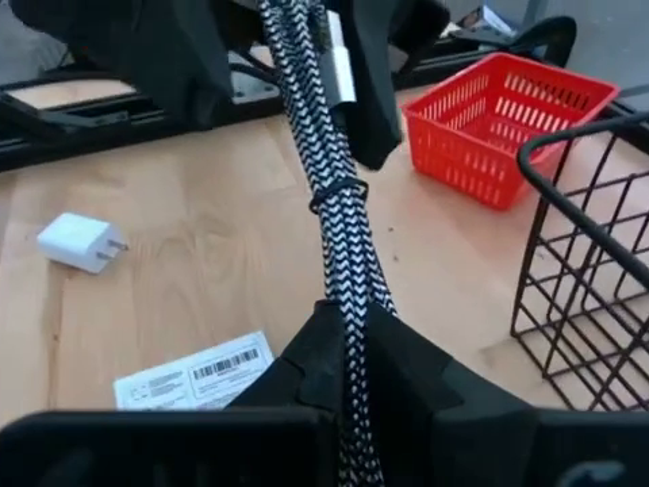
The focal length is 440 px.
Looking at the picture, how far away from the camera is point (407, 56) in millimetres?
182

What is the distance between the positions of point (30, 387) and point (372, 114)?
0.250 metres

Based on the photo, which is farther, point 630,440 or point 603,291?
point 603,291

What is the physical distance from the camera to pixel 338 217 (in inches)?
4.23

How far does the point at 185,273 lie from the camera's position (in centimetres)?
30.6

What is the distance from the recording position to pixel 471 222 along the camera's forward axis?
1.117 feet

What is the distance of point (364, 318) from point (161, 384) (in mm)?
171

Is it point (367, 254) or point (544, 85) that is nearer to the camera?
point (367, 254)

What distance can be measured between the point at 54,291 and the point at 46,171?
0.159m

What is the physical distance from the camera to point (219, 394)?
22.4 centimetres

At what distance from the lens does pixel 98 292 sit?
293 mm

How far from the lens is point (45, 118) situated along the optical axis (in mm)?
388

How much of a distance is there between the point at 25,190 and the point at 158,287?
0.188 metres

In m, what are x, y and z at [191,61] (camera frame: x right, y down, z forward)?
(-0.032, -0.043, 0.103)

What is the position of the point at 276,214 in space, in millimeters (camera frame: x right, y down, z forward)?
(-38, -23, 350)

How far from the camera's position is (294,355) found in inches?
2.97

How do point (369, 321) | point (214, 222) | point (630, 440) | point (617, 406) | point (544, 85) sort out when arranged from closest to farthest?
1. point (630, 440)
2. point (369, 321)
3. point (617, 406)
4. point (214, 222)
5. point (544, 85)
